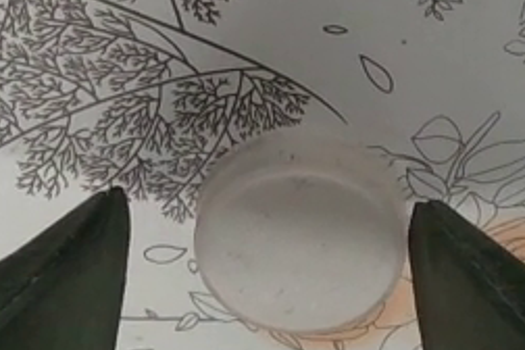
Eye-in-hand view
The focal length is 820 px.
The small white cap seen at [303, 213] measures 1.4 in across.
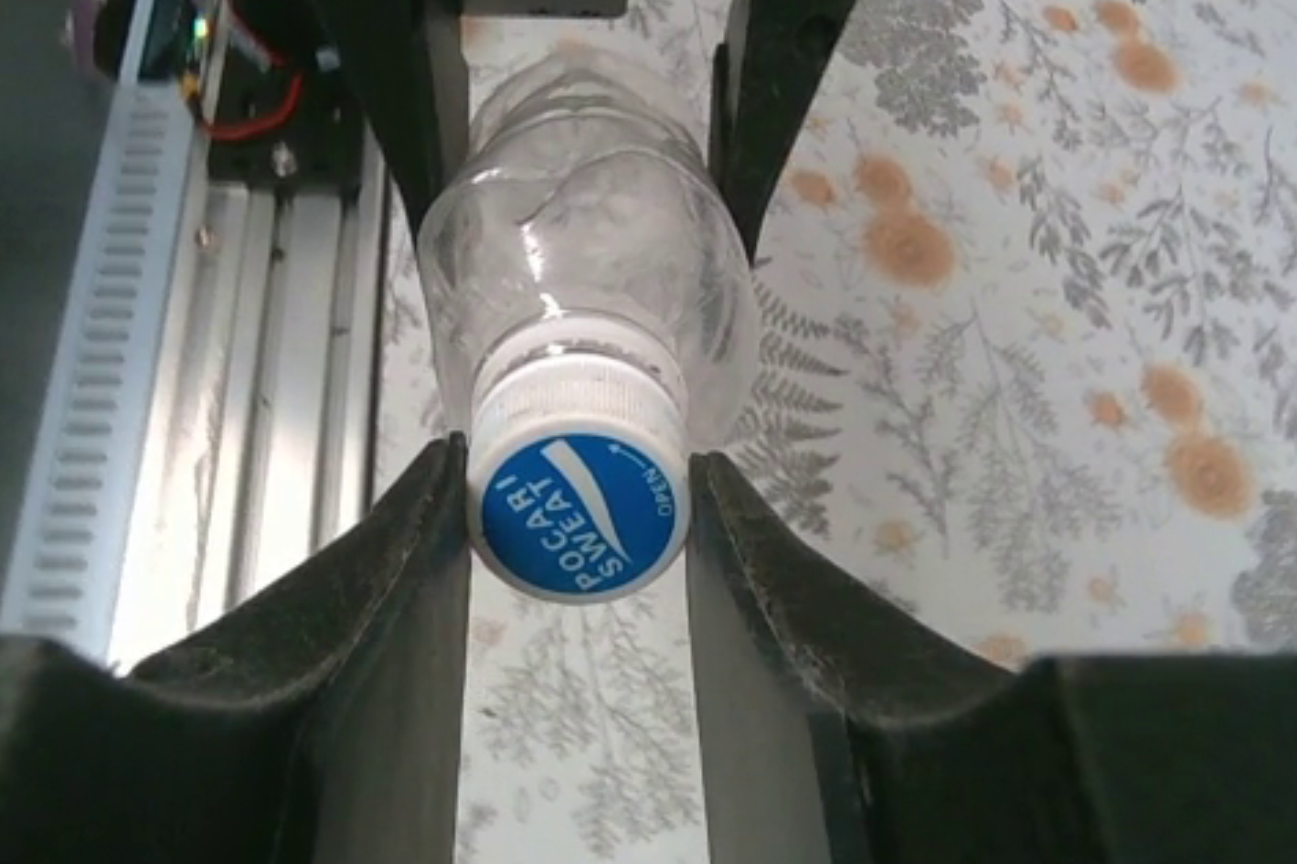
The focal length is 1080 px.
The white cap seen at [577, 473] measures 1.1 in across.
